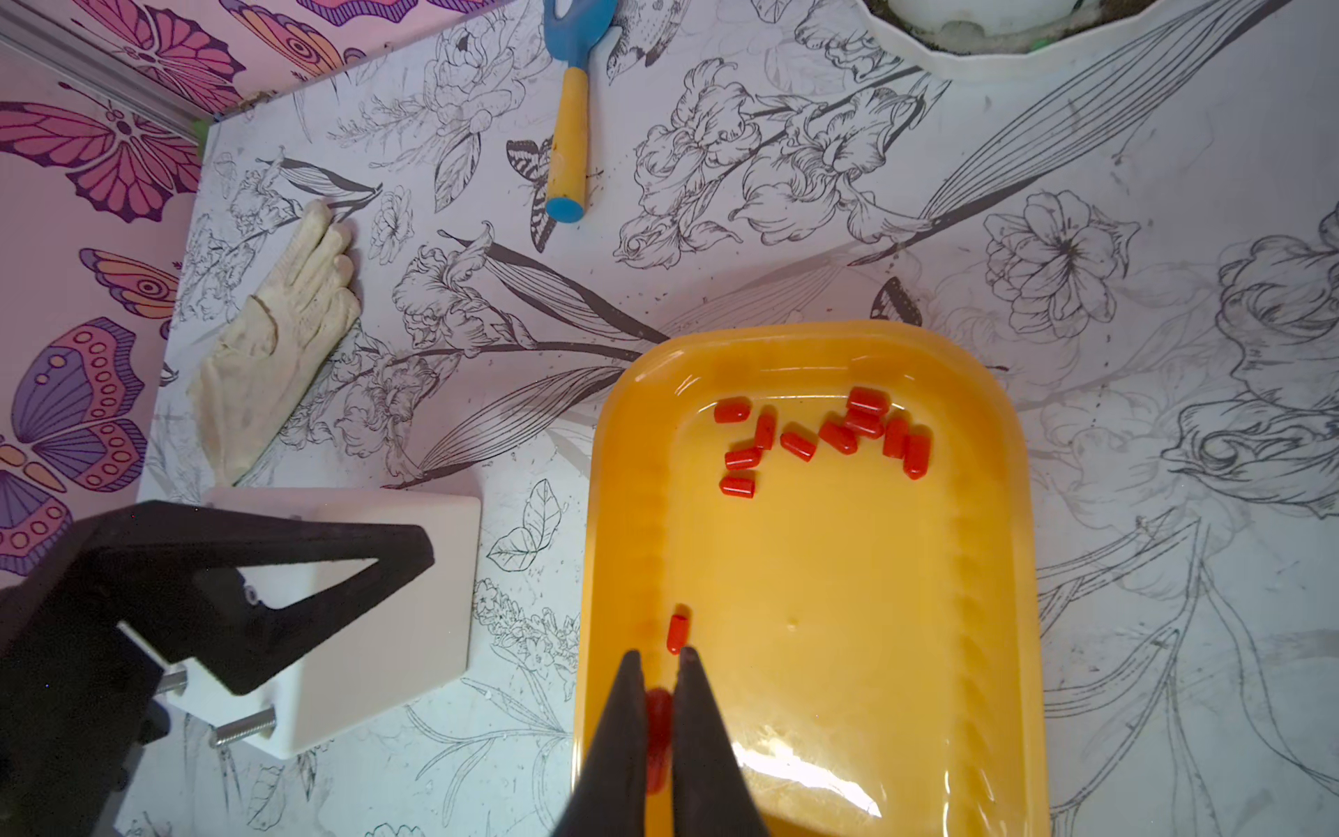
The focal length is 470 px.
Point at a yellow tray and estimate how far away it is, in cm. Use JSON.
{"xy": [858, 585], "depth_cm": 22.5}
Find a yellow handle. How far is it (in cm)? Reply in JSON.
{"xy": [565, 204], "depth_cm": 30.6}
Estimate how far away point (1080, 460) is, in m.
0.20
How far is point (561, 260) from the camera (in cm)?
32.7
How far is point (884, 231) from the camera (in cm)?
24.5
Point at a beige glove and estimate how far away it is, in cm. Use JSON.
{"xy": [258, 370], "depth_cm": 44.8}
